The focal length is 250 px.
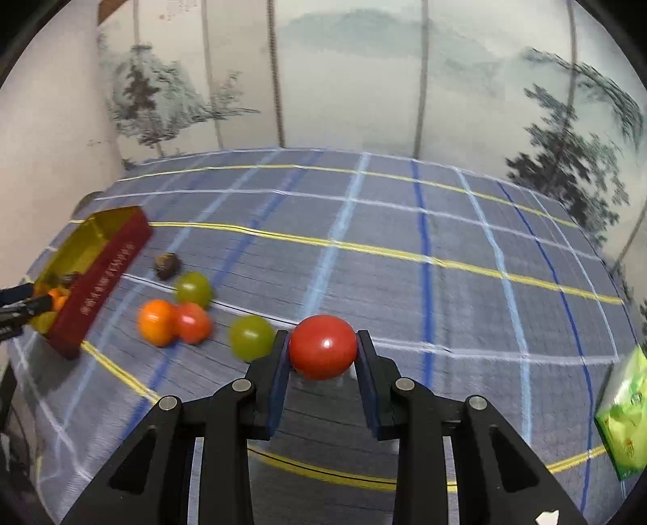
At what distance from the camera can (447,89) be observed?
0.54 meters

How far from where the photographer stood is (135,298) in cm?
22.9

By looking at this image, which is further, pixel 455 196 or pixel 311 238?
pixel 455 196

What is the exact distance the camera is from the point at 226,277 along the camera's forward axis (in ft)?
0.81

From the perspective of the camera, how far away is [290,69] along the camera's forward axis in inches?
24.93

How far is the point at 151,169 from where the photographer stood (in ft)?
1.89

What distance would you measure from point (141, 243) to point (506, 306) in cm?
47.0

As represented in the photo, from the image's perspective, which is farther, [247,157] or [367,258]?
[247,157]

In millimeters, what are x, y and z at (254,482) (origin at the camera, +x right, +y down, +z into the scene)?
(-43, 138, 117)

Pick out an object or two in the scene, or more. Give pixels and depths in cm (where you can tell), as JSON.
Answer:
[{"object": "green packet", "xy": [625, 412]}, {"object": "red tomato", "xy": [324, 346], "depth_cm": 10.1}]

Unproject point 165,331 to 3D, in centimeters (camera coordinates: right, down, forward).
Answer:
(-13.1, 4.8, 17.6)

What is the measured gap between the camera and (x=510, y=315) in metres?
0.20

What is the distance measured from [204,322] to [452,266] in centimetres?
25.3

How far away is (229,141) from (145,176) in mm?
633

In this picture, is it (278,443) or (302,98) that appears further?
(302,98)

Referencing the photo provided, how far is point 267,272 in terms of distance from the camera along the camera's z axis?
251mm

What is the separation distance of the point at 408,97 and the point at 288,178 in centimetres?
56.6

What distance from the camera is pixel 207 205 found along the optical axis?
14.36 inches
